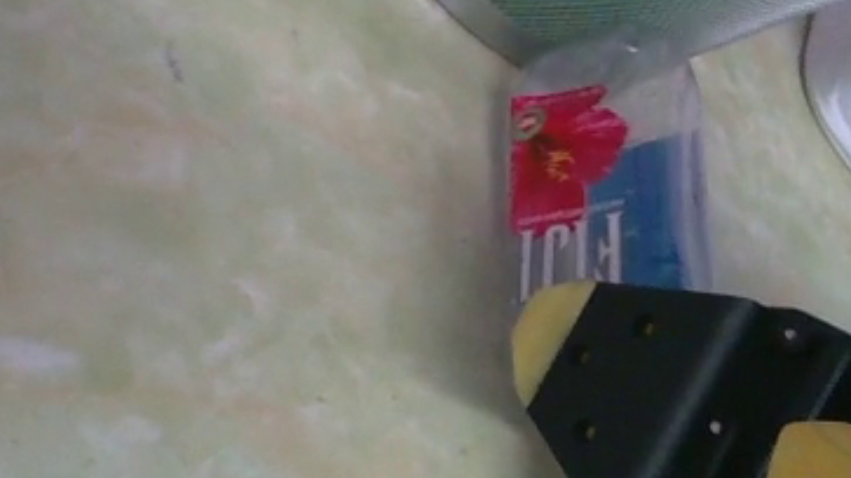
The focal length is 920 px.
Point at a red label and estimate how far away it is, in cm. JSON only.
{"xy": [568, 137], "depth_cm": 27.7}
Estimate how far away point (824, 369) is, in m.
0.186
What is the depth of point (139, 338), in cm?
21.5
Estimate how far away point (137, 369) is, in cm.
21.2
